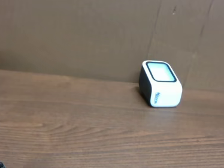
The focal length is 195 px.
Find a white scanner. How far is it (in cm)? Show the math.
Position in the image: (160, 84)
Edge pixels: (138, 84), (181, 84)
Span in the image = 181 - 138 = 43 px
Physical span ≈ 11.8 cm
Depth = focal length × physical span / span in the image = 195 × 11.8 / 43 = 53.5 cm
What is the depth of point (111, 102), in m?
0.503
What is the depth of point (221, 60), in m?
0.619
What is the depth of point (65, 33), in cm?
56.5
